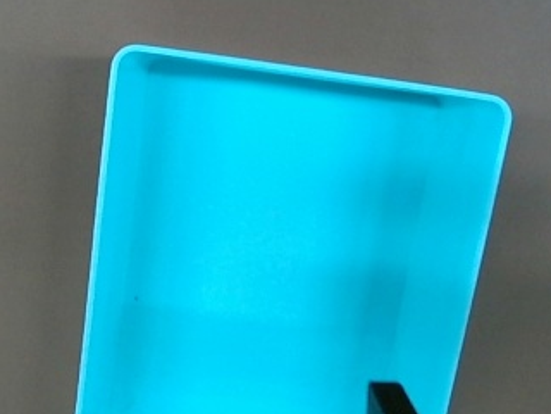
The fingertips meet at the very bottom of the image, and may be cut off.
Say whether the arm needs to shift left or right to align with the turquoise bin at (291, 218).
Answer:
From what I can see, right.
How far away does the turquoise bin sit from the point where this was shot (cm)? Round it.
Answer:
About 50 centimetres.
